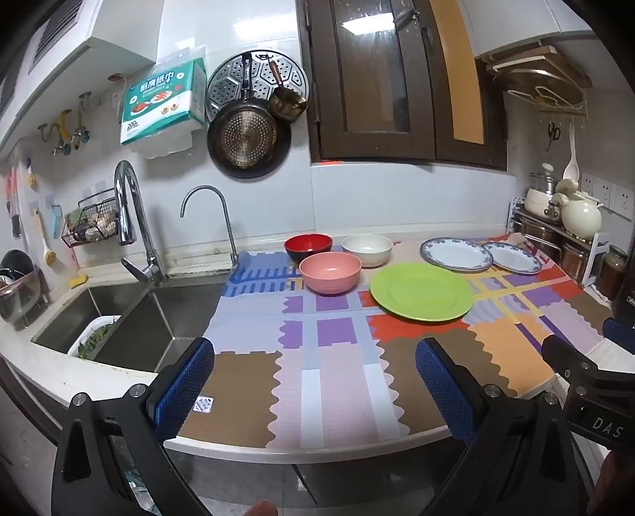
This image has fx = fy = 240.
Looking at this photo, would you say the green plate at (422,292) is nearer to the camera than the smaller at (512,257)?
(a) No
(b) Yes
b

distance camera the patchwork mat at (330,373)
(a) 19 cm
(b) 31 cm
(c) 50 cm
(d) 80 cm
b

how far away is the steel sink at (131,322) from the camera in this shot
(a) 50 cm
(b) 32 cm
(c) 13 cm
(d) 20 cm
a

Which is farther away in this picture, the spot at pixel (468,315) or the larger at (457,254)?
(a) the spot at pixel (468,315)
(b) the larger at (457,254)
b

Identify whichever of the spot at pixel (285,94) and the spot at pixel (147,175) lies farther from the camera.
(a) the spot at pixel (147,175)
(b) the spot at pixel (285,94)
a

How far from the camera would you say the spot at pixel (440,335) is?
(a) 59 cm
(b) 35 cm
b

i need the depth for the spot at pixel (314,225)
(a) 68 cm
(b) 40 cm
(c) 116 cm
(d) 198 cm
a

